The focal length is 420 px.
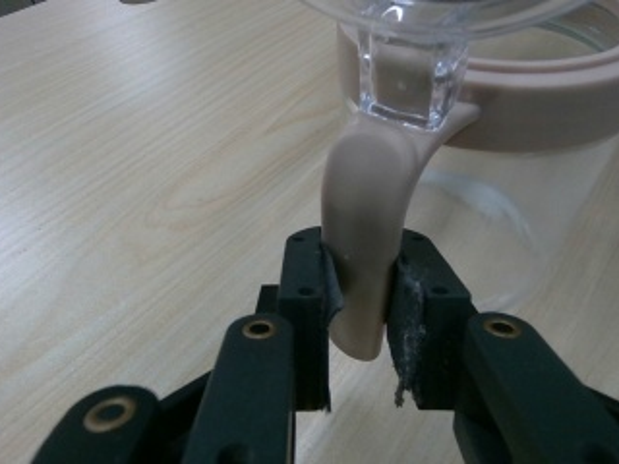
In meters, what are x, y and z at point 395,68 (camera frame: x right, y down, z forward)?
(0.013, -0.024, 0.062)

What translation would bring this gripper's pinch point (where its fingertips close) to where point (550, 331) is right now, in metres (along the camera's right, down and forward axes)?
(0.071, 0.027, 0.030)

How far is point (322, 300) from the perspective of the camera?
75 mm

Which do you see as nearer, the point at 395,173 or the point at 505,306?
the point at 395,173

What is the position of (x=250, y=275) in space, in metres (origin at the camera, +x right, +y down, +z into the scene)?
(-0.023, 0.017, 0.169)

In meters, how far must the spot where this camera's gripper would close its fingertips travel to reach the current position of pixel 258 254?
0.071

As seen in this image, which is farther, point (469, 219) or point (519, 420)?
point (469, 219)

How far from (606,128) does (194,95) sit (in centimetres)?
24.1

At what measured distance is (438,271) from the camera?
0.267 ft

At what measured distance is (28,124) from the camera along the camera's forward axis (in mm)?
258

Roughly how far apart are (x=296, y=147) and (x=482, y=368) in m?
0.176

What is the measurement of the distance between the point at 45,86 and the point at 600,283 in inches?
13.51

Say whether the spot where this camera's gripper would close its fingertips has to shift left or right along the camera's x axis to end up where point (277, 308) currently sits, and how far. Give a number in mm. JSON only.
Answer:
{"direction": "left", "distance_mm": 19}

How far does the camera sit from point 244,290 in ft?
0.538

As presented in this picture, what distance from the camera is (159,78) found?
28.7 cm

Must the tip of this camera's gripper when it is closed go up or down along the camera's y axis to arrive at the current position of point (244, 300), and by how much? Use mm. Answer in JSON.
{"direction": "down", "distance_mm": 19}

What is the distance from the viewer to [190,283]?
168 mm

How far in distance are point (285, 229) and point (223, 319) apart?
0.160 feet

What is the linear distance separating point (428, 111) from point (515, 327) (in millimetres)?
39

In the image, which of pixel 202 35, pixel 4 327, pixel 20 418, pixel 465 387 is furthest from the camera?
pixel 202 35

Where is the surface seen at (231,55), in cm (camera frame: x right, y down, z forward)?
(-5.6, -12.7, 30.2)

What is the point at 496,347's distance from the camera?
2.53 inches

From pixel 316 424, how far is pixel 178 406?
0.074 m

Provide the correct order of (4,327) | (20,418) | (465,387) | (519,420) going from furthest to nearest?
1. (4,327)
2. (20,418)
3. (465,387)
4. (519,420)

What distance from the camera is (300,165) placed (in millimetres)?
213

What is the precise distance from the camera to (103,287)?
0.558ft

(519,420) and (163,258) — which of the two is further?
(163,258)
